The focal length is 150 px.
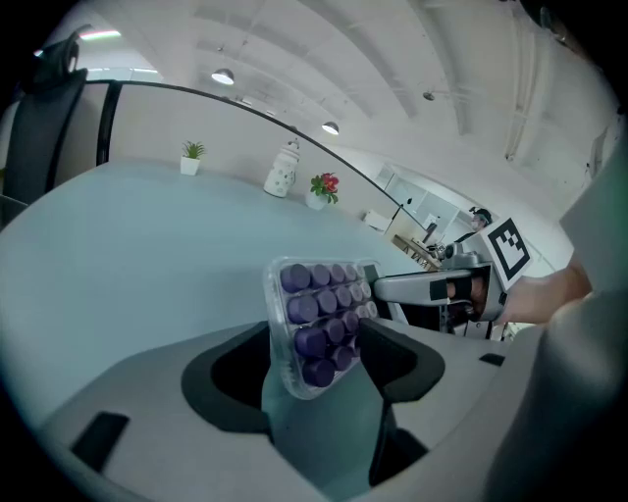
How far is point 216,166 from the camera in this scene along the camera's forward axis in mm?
412

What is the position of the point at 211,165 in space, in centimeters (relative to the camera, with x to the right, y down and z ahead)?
(-34.8, -28.3, 40.1)

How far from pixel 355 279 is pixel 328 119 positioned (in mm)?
6311

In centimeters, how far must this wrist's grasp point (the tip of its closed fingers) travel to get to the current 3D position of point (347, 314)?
2.0

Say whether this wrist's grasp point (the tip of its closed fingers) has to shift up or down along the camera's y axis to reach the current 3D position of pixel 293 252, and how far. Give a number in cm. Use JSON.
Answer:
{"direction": "up", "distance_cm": 4.7}

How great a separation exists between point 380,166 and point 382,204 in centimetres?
384.2

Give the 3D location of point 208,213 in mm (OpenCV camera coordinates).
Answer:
(-184, -62, 221)

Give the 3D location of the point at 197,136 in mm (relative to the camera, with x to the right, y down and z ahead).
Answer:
(-368, -353, 325)

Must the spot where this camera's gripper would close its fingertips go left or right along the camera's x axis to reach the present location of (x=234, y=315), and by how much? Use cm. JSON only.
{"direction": "left", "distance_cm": 8.2}

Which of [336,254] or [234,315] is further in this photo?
[336,254]

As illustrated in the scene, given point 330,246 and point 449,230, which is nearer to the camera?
point 330,246

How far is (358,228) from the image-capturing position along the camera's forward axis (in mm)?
663

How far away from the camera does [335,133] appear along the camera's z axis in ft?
11.576

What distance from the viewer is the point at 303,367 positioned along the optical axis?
0.093 metres

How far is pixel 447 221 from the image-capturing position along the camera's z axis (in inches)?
139.15

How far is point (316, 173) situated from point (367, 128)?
4867mm

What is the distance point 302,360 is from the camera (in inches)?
3.72

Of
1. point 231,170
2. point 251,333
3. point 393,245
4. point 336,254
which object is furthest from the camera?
point 393,245

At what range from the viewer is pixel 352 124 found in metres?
4.077

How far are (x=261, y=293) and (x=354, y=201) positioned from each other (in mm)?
846

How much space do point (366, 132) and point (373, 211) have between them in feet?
14.888

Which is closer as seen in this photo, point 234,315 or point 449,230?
point 234,315

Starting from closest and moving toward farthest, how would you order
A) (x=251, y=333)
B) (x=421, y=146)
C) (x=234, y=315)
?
(x=251, y=333), (x=234, y=315), (x=421, y=146)

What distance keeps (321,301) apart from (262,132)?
0.580 metres

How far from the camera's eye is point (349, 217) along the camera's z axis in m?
0.804

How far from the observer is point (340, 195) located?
782 mm

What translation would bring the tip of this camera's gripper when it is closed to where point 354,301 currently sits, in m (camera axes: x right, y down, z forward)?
(0.028, -0.005, 0.017)
